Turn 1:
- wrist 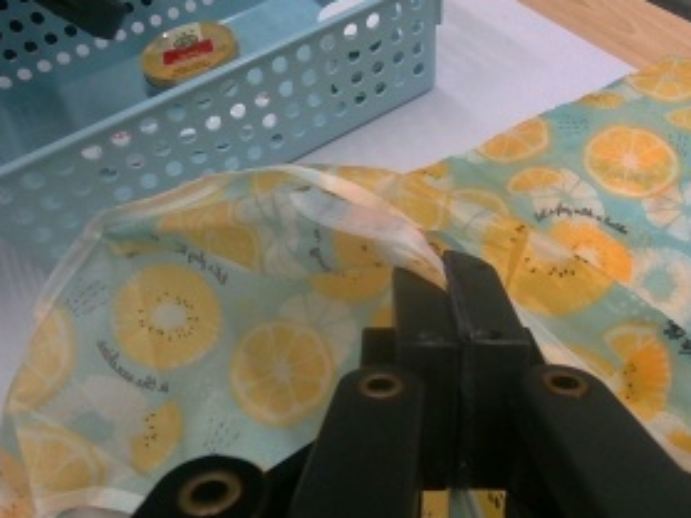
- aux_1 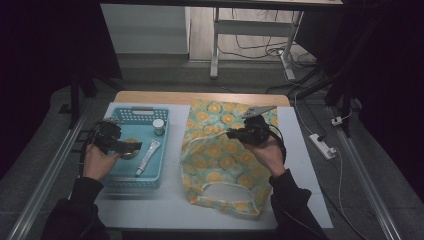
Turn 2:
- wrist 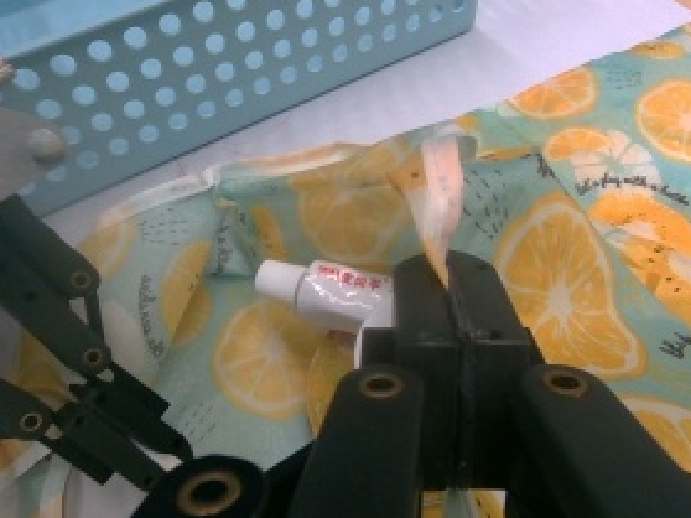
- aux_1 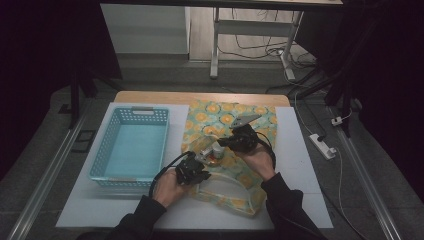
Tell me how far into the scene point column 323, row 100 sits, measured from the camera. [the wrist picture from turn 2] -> 298 mm
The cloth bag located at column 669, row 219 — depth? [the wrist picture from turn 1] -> 264 mm
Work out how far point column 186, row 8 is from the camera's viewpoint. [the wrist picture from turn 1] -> 441 mm
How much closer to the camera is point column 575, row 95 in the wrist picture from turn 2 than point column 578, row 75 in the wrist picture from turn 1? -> 88 mm
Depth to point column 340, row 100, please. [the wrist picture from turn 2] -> 296 mm
